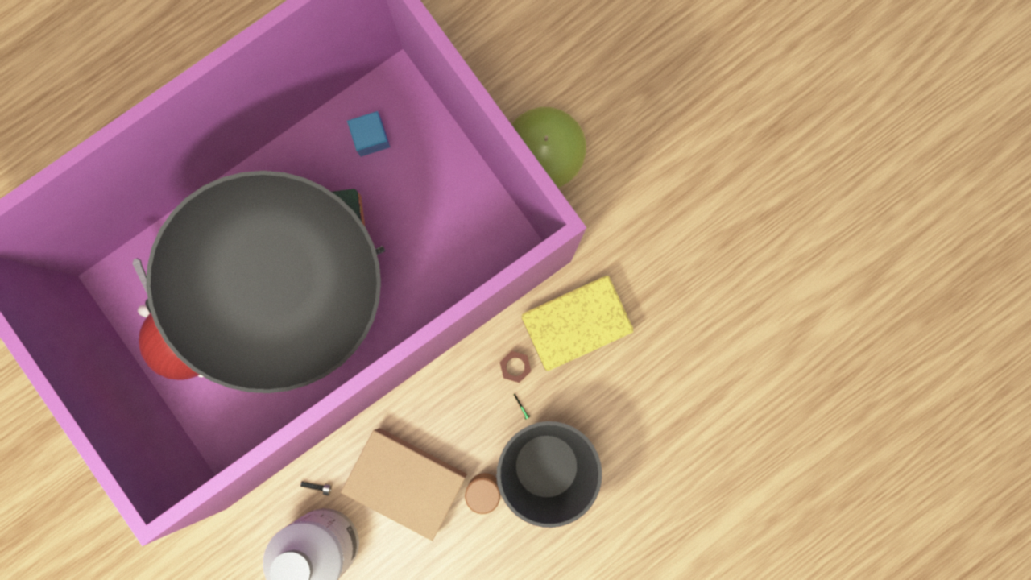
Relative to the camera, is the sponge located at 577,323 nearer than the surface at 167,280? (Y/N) N.
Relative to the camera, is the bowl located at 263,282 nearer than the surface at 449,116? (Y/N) Y.
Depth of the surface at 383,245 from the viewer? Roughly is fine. 0.99m.
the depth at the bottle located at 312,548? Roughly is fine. 0.85m.
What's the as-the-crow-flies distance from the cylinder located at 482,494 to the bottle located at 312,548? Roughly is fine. 0.15m.
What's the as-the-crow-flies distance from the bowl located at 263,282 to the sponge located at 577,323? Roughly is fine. 0.27m.
